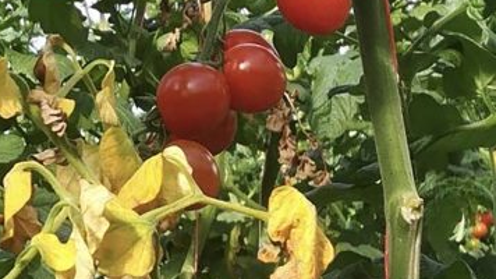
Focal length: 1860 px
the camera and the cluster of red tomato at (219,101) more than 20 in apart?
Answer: Yes.
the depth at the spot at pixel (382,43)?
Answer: 77.3 cm.
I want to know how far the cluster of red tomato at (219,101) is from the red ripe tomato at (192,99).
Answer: 1.2 cm.
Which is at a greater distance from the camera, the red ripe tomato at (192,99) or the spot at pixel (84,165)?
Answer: The red ripe tomato at (192,99).
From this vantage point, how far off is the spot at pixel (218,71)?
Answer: 82.9 cm.
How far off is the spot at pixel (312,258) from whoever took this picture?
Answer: 67.5 cm.
